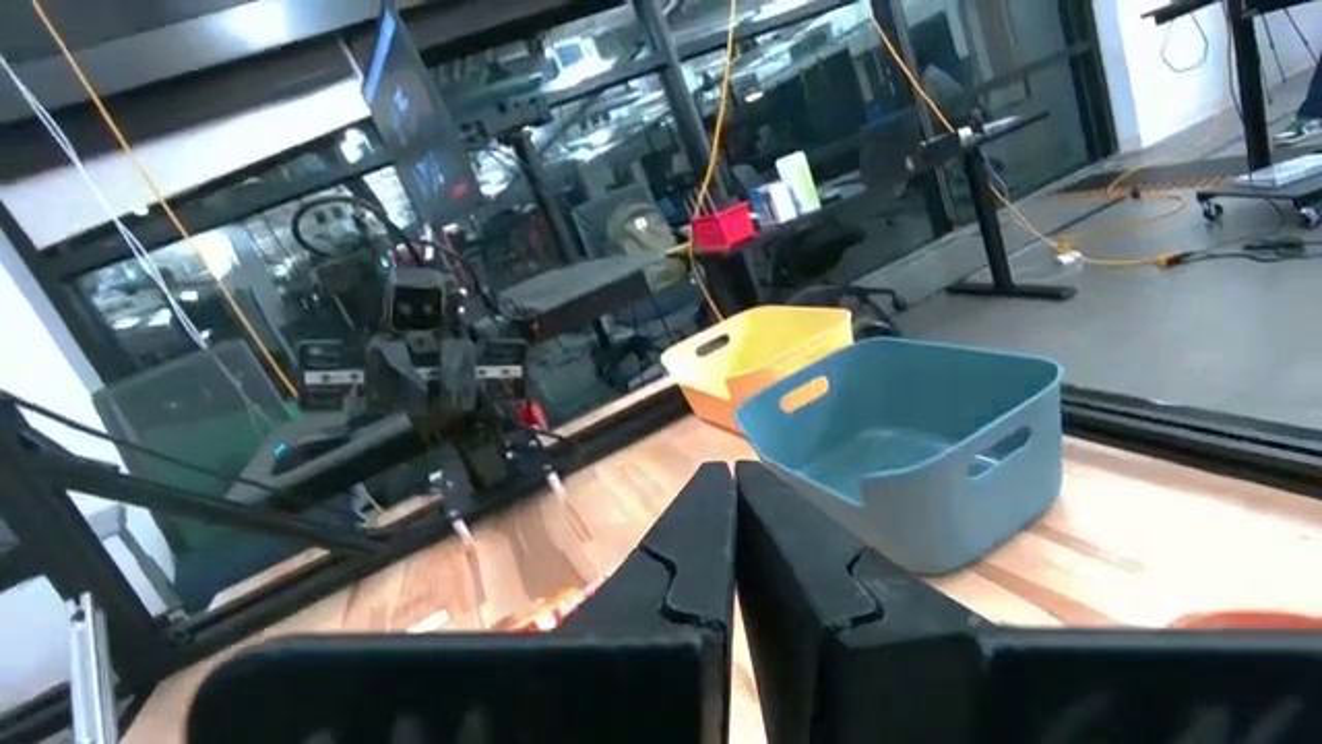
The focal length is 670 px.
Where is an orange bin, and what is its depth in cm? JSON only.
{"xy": [736, 339], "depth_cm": 79.4}
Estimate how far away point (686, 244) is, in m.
2.922
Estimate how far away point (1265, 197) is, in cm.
281.8
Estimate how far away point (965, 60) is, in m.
4.468
